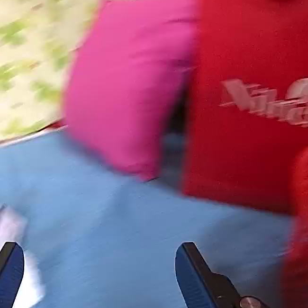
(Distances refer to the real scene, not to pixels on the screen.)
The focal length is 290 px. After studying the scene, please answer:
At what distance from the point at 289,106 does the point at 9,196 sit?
1.459ft

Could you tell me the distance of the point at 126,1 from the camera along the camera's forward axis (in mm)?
605

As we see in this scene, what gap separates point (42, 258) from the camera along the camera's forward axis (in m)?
0.316

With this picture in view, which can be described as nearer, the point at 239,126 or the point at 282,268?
the point at 282,268

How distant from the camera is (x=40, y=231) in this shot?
1.195 feet

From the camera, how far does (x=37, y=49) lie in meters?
0.879

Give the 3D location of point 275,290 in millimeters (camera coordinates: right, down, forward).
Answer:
(145, 149, 286)

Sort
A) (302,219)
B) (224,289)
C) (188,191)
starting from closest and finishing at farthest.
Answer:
(224,289)
(302,219)
(188,191)

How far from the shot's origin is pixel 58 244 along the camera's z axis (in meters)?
0.342

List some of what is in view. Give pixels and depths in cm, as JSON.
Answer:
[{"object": "blue cloth", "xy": [107, 225], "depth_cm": 38.3}, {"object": "red paper bag", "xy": [287, 93], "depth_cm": 31.3}, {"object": "pink cushion", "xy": [131, 84], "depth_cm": 48.7}]

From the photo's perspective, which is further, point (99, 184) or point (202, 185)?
point (99, 184)

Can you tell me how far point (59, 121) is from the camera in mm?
864

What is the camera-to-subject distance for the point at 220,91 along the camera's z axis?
35.4cm

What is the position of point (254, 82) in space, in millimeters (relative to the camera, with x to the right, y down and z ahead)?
(123, -85, 327)

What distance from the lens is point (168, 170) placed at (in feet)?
1.755

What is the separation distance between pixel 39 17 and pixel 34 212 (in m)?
0.743

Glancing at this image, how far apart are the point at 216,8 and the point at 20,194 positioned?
0.411m

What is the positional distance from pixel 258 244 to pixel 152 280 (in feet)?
0.495
